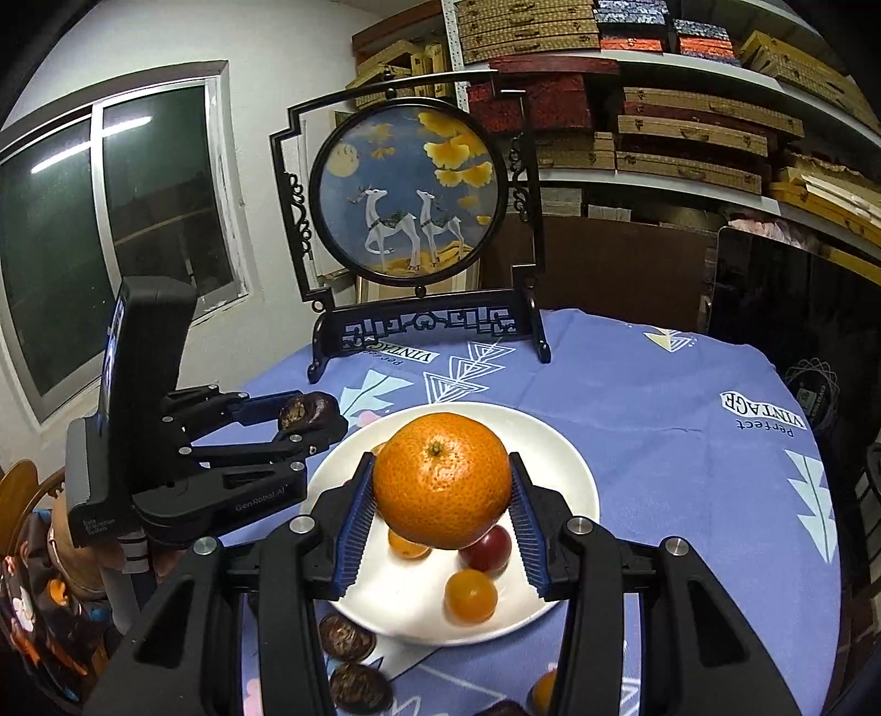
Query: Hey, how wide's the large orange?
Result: ~4 centimetres.
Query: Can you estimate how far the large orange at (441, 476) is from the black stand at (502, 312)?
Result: ~49 centimetres.
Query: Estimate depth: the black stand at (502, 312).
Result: ~55 centimetres.
